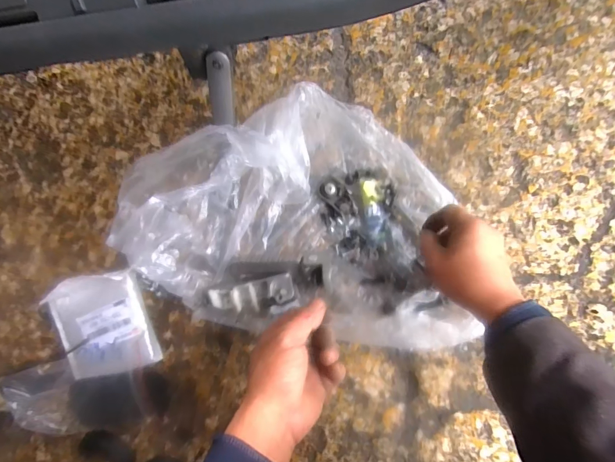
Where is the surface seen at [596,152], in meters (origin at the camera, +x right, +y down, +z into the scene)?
(0.349, -0.095, 0.448)

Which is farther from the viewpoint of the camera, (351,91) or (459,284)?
(351,91)

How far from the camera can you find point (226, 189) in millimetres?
486

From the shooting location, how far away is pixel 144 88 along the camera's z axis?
1.762 ft

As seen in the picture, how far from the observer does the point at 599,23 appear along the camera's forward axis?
1.502 ft

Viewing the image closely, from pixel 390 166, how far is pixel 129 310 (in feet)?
1.287

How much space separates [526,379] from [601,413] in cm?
4.6

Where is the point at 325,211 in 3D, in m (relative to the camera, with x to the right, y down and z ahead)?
(0.024, -0.025, 0.481)

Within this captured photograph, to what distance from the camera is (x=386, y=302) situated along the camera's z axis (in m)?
0.463

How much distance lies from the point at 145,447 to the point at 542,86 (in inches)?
27.23

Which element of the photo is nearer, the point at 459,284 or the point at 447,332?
the point at 459,284

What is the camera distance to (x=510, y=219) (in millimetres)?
455

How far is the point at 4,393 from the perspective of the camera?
468 millimetres

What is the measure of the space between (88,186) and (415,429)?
0.546 metres

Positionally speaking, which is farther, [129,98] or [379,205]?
[129,98]

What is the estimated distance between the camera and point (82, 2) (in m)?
0.247

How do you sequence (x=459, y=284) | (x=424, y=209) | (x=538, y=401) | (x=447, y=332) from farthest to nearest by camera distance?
(x=424, y=209) → (x=447, y=332) → (x=459, y=284) → (x=538, y=401)

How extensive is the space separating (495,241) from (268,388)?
24.9 centimetres

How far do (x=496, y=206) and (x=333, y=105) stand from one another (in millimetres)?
238

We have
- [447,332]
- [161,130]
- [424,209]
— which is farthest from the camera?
[161,130]

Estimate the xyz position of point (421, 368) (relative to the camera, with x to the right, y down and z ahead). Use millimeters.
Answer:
(140, 170, 457)

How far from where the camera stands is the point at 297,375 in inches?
12.31

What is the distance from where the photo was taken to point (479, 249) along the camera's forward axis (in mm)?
342
